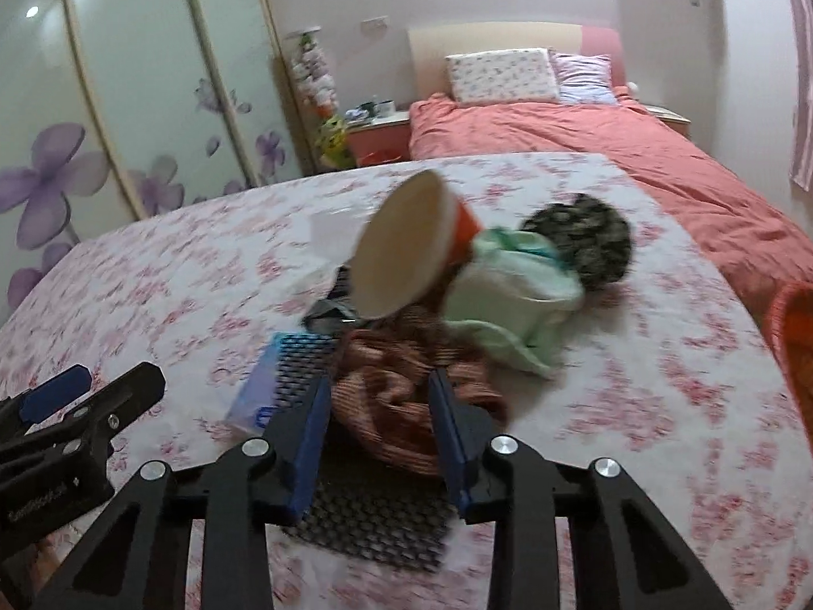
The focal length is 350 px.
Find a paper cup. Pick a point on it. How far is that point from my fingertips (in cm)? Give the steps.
Where the fingertips would meet: at (385, 390), depth ≈ 12.9 cm
Paper cup: at (405, 248), depth ≈ 17.9 cm
Ahead = object depth − fingertip depth = 17.9 − 12.9 = 5.0 cm
Right of the fingertips ≈ 1.1 cm
Down from the fingertips ≈ -6.0 cm
Total distance = √(ahead² + right² + down²) = √(5.0² + 1.1² + (-6.0)²) = 7.9 cm
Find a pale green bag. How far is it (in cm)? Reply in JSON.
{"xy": [519, 293], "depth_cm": 17.2}
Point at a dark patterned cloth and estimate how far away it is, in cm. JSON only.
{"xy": [582, 242], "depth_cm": 19.9}
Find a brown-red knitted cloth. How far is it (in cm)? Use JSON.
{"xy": [400, 407], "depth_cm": 13.6}
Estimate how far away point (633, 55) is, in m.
1.563
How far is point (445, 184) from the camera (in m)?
0.165
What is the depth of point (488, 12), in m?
1.633
